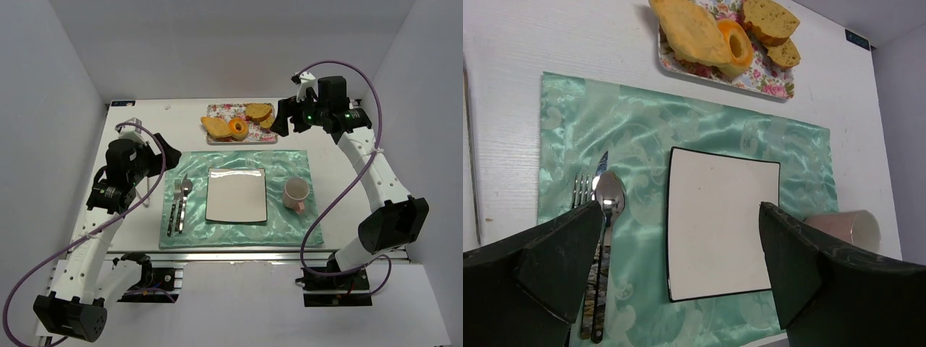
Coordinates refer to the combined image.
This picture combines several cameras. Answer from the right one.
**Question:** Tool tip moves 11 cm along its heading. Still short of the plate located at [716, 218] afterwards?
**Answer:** Yes.

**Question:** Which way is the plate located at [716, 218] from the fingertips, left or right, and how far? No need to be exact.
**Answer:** Right by 5 cm.

